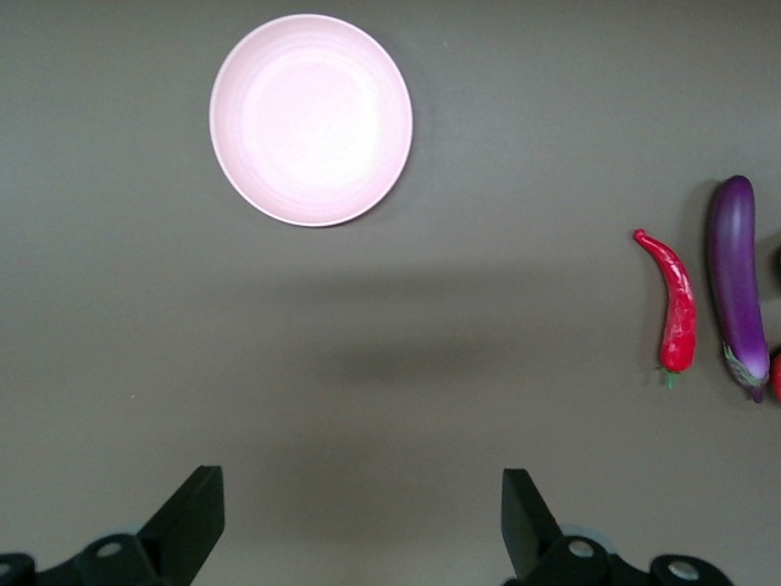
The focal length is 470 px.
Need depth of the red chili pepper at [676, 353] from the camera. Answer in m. The red chili pepper at [676, 353] sits 0.51 meters from the camera.
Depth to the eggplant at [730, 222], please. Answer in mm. The camera sees the eggplant at [730, 222] at a depth of 471 millimeters.
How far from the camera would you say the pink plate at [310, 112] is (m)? The estimated depth of the pink plate at [310, 112] from the camera is 0.47 meters.
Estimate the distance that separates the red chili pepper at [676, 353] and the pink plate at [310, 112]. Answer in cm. Measured in 3D, the distance from the red chili pepper at [676, 353] to the pink plate at [310, 112] is 46 centimeters.
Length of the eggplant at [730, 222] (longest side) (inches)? The object referred to as the eggplant at [730, 222] is roughly 9 inches long.
